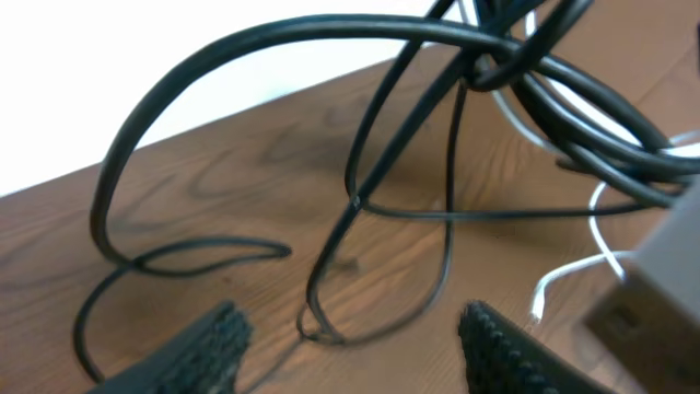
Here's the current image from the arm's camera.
From the viewpoint of this photo, the spot at pixel 417,203 is 51.1 cm away.
The distance between the lens and the spot at pixel 95,256 is 36.3 cm.
In this image, the depth of the spot at pixel 153,49 is roughly 39.5 cm.
From where the picture was taken, the spot at pixel 337,256 is about 42.7 cm away.
The distance between the lens and the spot at pixel 12,296 is 32.5 cm.
distance from the spot at pixel 337,256 to the spot at pixel 95,256 is roughly 25.5 cm
Between the spot at pixel 331,227 and the spot at pixel 12,296, the distance is 31.9 cm.
